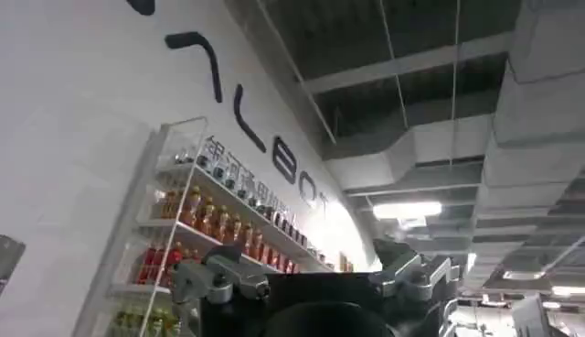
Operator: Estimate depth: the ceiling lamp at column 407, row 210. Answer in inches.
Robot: 175.6 in.
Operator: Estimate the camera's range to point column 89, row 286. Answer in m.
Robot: 1.077 m.
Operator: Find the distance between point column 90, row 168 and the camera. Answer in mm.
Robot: 1159 mm.
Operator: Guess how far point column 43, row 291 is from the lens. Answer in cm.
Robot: 95.6 cm.
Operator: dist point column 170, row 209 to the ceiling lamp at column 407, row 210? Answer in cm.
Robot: 384.8 cm.
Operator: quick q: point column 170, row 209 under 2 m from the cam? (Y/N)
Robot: Y.
